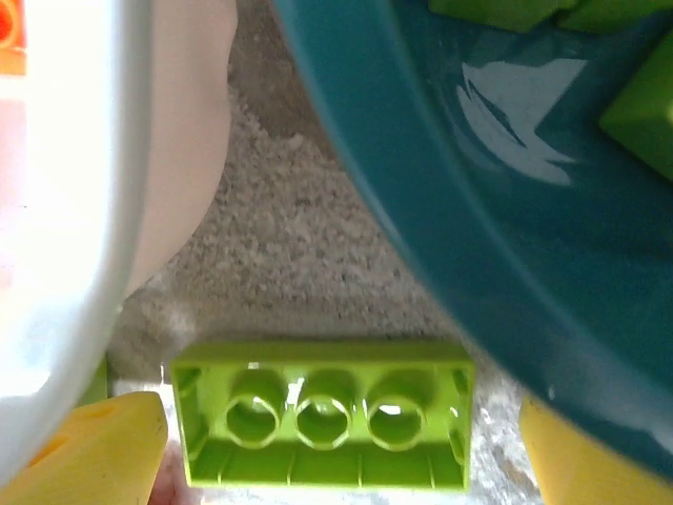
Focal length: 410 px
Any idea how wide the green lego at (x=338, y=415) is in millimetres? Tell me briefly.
Approximately 32 millimetres.

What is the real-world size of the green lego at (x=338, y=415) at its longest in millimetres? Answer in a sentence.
That's around 63 millimetres.

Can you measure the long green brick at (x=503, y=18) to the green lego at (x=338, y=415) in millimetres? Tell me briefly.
Straight line: 86 millimetres.

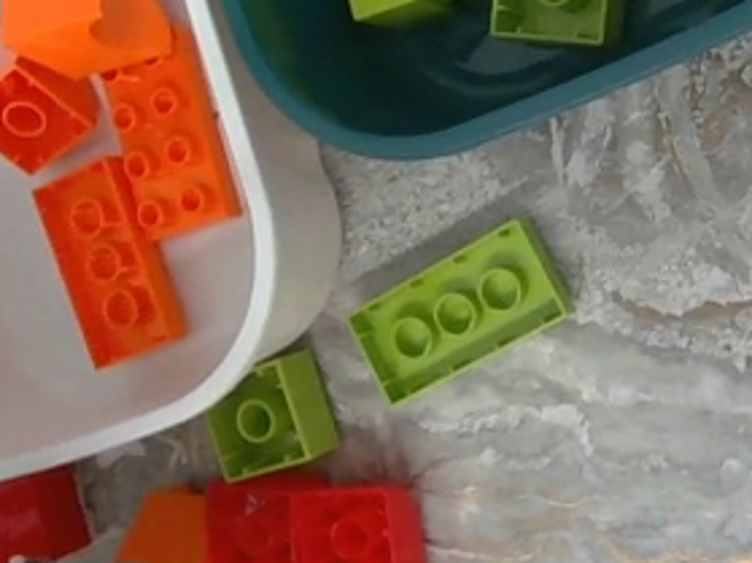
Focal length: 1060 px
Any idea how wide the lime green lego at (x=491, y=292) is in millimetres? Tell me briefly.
Approximately 31 millimetres.

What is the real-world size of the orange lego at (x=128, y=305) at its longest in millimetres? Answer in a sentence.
That's around 62 millimetres.

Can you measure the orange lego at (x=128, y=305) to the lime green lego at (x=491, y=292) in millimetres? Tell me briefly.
Straight line: 125 millimetres.

